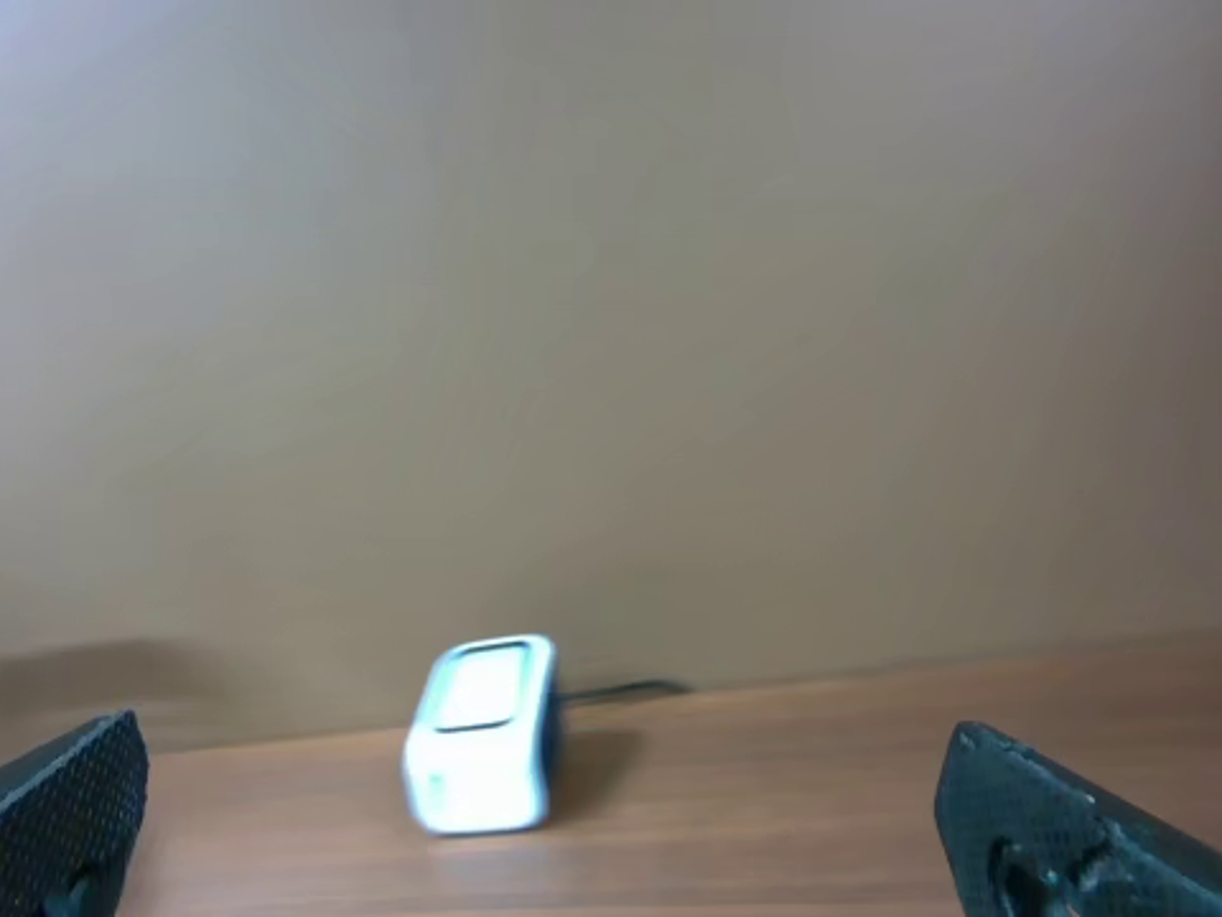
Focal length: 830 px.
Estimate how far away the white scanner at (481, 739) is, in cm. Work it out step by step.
Physical span ≈ 13.3 cm
Opposite edges: (481, 643), (481, 831)
Span in the image = 831 - 643 = 188 px
Depth = focal length · physical span / span in the image = 830 · 13.3 / 188 = 58.7 cm
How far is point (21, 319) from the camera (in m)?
0.76
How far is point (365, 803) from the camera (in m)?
0.62
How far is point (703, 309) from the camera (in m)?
0.59
